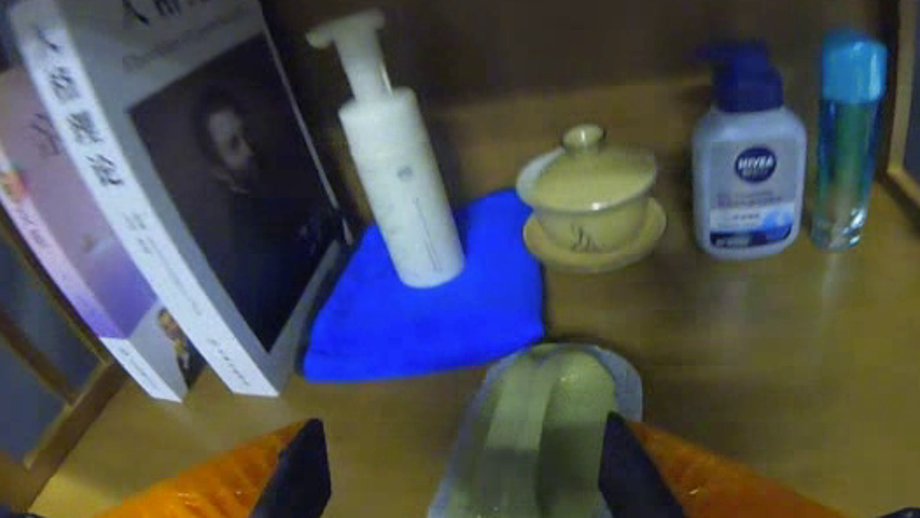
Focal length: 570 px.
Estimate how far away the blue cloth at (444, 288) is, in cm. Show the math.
Actual span ≈ 12.6 cm
Endpoints: (317, 317), (539, 267)
Apparent span = √((539 - 317)² + (317 - 267)²) = 228 px
Depth = focal length · actual span / apparent span = 570 · 12.6 / 228 = 31.5 cm
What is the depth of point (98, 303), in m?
0.25
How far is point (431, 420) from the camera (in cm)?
25.6
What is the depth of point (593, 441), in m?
0.19
